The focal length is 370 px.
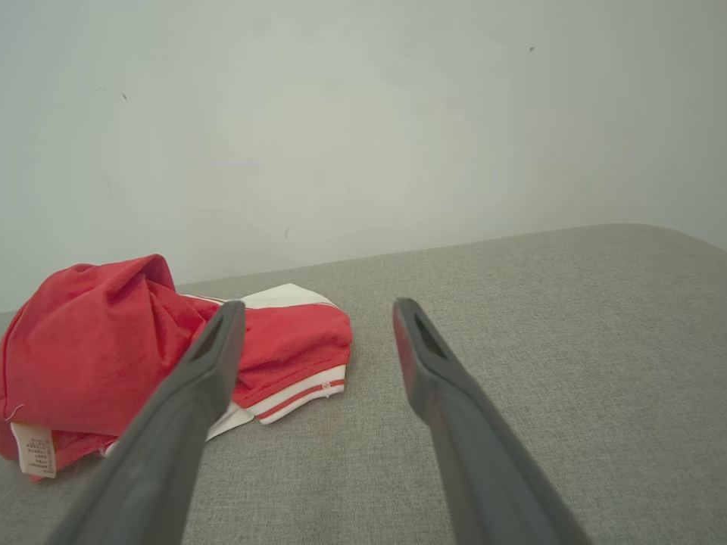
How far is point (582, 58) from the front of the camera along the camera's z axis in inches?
21.23

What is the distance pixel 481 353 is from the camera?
0.27 meters

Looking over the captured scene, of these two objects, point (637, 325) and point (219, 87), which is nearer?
point (637, 325)

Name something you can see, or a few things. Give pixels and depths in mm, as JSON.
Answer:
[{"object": "garment", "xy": [98, 356], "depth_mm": 195}]

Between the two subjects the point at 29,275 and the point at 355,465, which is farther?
the point at 29,275

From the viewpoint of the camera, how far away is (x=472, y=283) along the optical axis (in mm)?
363

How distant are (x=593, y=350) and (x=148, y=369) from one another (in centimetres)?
28.9

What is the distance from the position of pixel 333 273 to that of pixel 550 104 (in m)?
0.40

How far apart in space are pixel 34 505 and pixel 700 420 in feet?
1.28

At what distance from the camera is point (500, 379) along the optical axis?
24.4 centimetres

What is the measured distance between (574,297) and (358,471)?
0.23 meters

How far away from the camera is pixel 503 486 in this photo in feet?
0.20

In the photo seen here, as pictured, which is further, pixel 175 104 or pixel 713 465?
pixel 175 104

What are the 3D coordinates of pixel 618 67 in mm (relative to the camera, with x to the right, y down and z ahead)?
(348, -280, 544)

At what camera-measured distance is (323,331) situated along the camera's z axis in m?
0.25

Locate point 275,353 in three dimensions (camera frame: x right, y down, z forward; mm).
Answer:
(-57, 53, 234)

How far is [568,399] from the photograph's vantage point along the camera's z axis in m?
0.23

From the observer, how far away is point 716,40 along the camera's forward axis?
0.53 meters
